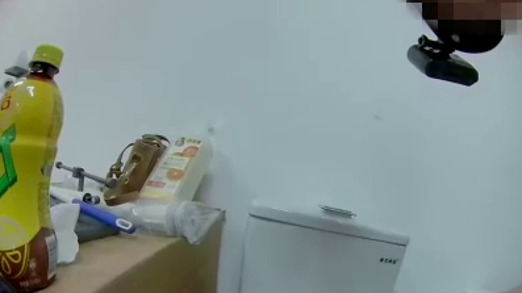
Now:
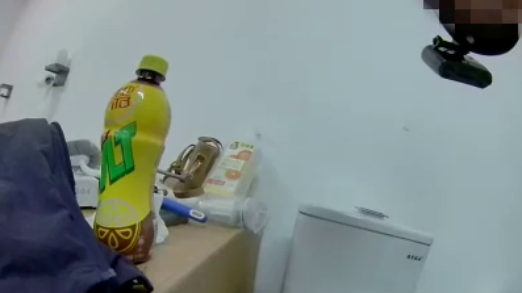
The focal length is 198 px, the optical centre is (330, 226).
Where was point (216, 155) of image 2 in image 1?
[158, 154]
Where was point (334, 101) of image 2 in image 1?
[296, 89]
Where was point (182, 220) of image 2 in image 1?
[111, 231]
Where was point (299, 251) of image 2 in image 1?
[251, 260]
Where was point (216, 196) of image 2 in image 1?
[153, 200]
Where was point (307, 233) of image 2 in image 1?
[259, 238]
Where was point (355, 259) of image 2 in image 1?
[318, 266]
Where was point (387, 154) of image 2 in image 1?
[356, 145]
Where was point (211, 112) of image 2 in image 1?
[162, 107]
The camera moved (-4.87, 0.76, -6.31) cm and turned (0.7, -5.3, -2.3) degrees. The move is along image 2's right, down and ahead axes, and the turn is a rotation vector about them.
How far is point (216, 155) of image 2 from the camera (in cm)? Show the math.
Same point in image 1: (158, 154)
Lens distortion: too large to triangulate
Depth ≈ 42.5 cm
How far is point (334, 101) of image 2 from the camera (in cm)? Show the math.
Same point in image 1: (296, 89)
Lens distortion: too large to triangulate
Depth ≈ 57.8 cm
